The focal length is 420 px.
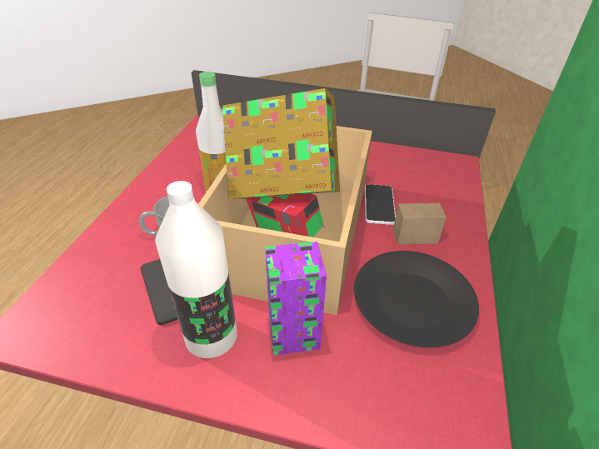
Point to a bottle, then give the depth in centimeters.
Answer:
(197, 273), 55.4 centimeters

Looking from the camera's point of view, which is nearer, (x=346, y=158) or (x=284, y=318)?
(x=284, y=318)

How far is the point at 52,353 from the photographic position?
69.0 centimetres

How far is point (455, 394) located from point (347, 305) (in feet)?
0.756

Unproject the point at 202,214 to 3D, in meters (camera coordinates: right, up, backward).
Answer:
(-0.124, 0.013, -0.538)

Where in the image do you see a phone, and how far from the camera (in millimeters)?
(379,204), 986 millimeters

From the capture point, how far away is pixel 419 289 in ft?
2.613

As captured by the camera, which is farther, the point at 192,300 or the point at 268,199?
the point at 268,199

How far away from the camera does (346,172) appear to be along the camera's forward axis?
3.259ft

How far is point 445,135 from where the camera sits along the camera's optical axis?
1.188 m

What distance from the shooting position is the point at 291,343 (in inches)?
26.59

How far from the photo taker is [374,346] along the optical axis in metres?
0.705

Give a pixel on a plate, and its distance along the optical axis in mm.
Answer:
(416, 299), 778 mm

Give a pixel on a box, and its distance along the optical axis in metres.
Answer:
[282,145], 0.744 metres

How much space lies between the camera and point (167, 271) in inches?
22.28

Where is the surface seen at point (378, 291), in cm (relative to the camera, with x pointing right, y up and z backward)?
(15.1, -12.7, -79.2)

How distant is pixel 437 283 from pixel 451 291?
30 millimetres

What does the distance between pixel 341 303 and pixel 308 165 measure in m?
0.261

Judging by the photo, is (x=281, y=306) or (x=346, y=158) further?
(x=346, y=158)

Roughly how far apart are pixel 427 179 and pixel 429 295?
397 millimetres

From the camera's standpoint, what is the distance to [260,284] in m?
0.749
